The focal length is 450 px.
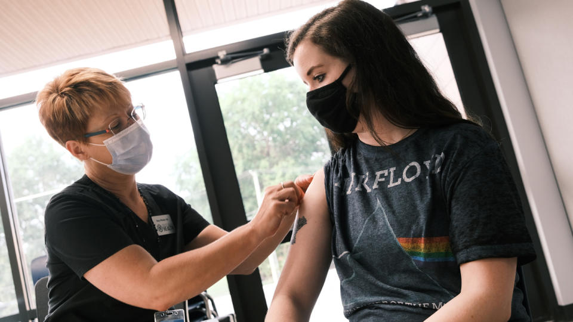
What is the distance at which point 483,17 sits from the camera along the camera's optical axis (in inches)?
128

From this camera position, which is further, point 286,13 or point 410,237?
point 286,13

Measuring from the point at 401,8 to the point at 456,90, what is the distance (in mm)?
733

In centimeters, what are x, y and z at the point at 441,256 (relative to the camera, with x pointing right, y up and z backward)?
(36, -22, -106)

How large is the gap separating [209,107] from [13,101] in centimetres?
154

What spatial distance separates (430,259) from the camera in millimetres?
1064

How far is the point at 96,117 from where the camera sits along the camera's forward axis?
1659mm

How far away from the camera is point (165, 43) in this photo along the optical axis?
3.61 metres

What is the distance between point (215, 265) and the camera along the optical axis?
142 cm

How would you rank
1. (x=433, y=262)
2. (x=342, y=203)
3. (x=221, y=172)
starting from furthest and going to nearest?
1. (x=221, y=172)
2. (x=342, y=203)
3. (x=433, y=262)

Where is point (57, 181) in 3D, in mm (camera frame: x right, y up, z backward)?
(-1805, -162, -3559)

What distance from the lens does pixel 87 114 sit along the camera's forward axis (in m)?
1.64

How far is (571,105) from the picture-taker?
272 cm

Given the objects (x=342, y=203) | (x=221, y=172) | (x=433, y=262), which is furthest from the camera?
(x=221, y=172)

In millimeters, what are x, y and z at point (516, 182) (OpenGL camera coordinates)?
(1605, -148, -3146)

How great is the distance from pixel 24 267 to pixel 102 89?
8.24 feet

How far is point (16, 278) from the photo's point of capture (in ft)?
11.2

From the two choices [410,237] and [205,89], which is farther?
[205,89]

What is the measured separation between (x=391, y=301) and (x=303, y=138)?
2.24m

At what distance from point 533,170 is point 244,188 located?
2.02m

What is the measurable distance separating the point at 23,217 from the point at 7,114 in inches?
32.5

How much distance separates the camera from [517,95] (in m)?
3.20

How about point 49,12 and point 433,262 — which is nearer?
point 433,262
